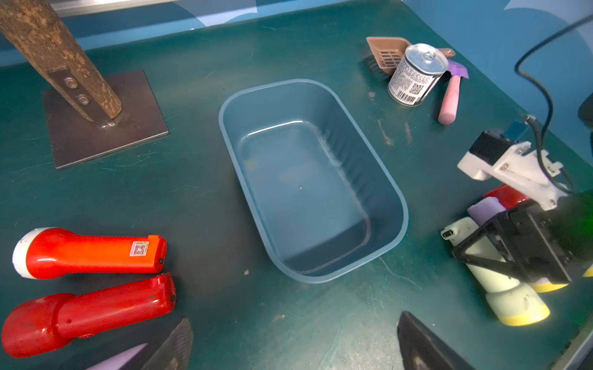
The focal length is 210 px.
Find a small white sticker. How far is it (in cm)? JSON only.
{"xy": [139, 251], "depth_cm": 20.9}
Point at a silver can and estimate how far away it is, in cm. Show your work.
Pixel: (423, 66)
Edges: (399, 63), (433, 86)
Size in the image = sqrt((433 - 399)^2 + (86 - 63)^2) = 41 px
Real size: about 7.0 cm
Distance from the camera = focal length * real size / size in the image = 210 * 7.0 / 41 = 35.9 cm
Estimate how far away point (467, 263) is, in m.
0.26
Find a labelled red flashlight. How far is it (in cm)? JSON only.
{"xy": [52, 252], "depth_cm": 19.0}
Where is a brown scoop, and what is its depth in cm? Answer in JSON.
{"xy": [388, 48], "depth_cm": 42.2}
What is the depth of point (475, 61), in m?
0.47
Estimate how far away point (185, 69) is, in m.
0.35
